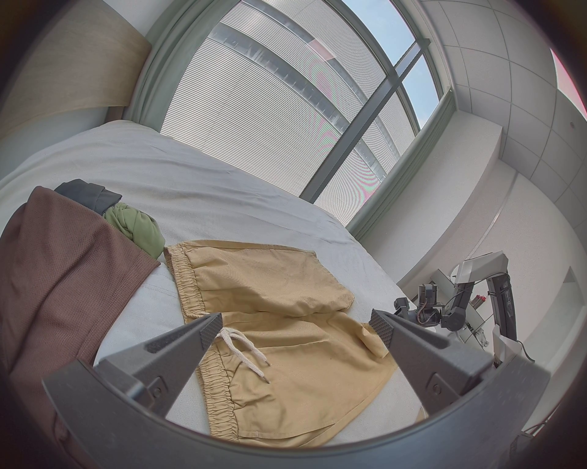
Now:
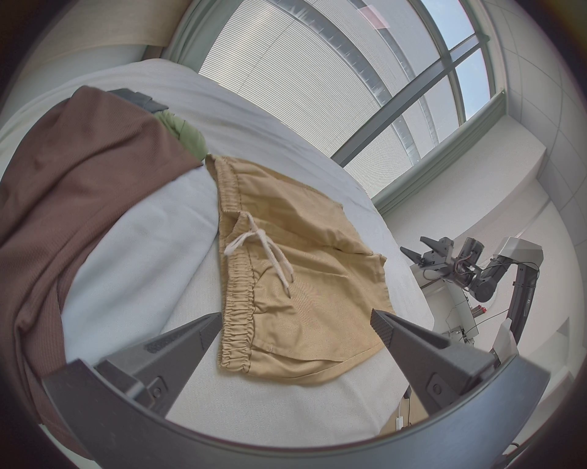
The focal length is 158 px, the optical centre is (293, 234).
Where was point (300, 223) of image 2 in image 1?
[267, 305]
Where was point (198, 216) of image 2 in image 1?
[163, 329]
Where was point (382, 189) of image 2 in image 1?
[355, 214]
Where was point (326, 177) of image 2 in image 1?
[295, 223]
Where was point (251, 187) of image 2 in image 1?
[210, 283]
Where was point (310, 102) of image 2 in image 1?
[271, 147]
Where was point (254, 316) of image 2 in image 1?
[235, 412]
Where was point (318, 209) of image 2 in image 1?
[289, 269]
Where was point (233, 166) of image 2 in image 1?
[190, 259]
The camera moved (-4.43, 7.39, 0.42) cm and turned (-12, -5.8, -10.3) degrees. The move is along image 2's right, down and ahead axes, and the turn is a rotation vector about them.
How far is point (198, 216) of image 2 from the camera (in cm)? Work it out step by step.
Match in image 1: (163, 329)
Lens distortion: too large to triangulate
Depth ~ 16.8 cm
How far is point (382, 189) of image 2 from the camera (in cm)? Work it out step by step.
Match in image 1: (355, 214)
Lens distortion: too large to triangulate
Depth ~ 174.4 cm
